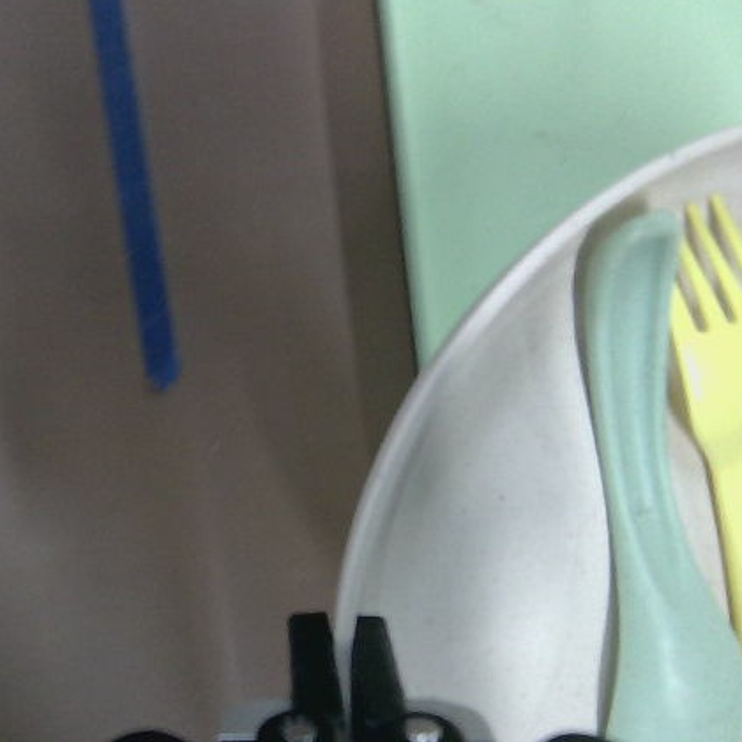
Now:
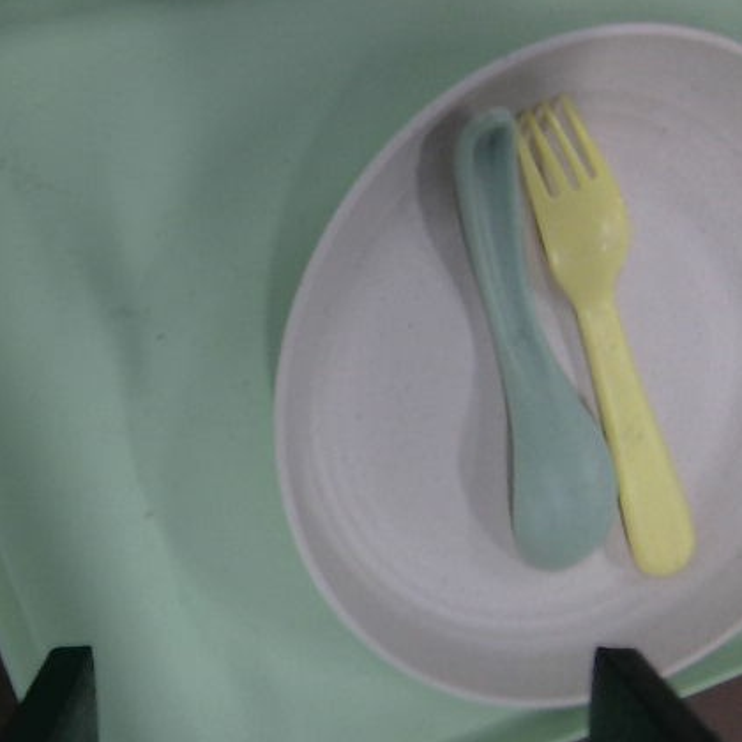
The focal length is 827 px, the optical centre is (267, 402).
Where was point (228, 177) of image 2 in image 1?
out of view
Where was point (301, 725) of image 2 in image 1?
hidden
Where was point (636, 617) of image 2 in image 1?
out of view
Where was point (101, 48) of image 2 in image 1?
out of view
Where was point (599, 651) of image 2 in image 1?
on the gripper
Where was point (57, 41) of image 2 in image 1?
out of view
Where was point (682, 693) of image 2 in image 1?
out of view
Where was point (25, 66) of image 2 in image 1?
out of view
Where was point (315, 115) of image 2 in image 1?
out of view
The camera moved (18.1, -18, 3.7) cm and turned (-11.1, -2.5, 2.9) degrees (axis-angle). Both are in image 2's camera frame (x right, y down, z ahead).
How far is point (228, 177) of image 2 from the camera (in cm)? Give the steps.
In image 1: out of view, so can't triangulate
Estimated depth ≈ 21.3 cm
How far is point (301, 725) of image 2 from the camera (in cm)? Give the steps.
In image 1: hidden, so can't triangulate
Estimated depth ≈ 26.1 cm
